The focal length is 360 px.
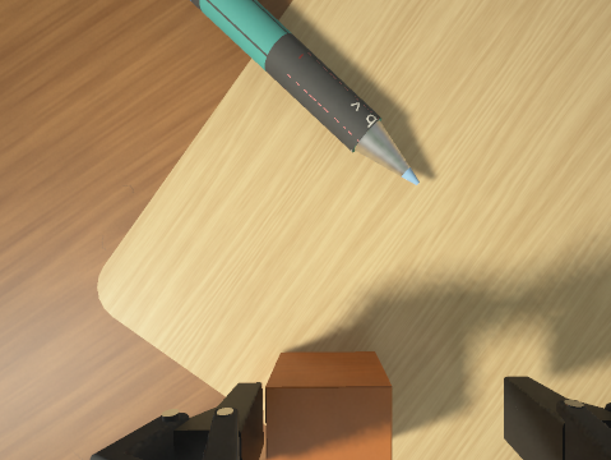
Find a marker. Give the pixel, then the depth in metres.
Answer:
(285,59), 0.148 metres

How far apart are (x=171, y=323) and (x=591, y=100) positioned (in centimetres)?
20.9

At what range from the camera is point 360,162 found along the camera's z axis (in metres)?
0.161

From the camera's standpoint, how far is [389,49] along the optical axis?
16.3cm

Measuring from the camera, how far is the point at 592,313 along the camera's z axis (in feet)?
0.495

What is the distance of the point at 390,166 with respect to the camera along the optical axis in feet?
0.488

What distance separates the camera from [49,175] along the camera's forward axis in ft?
0.558

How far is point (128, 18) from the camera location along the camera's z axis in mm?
172

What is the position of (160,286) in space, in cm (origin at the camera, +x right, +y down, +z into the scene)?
(-6.4, 2.6, 16.2)

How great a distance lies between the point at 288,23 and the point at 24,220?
14.4 centimetres

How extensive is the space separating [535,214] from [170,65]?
0.173 m

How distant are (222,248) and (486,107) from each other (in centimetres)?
13.1

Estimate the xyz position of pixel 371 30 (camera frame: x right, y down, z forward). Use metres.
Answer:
(0.029, -0.086, 0.164)

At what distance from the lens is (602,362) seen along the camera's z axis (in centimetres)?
14.9

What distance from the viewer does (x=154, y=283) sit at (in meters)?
0.163

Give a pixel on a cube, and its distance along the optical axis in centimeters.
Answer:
[328,422], 11.4 centimeters
